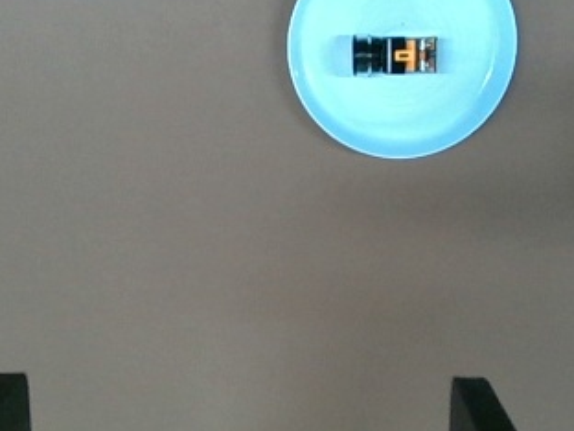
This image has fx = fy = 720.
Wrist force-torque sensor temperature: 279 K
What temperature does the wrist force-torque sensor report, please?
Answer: 279 K
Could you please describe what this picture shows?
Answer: A small black and orange object rests on a light blue plate on a plain brownish-grey surface, with dark gripper tips at the bottom corners.
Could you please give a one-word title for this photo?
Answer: Plate
Quick check: how far is the spot at column 234, row 188 from the blue plate at column 401, row 45 in cm? Digits only.
Answer: 19.3
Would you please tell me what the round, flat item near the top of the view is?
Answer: A light blue plate
how far away is the spot at column 30, row 91 from the camera in this shot
I need it in cm. Digits only.
Answer: 61.6
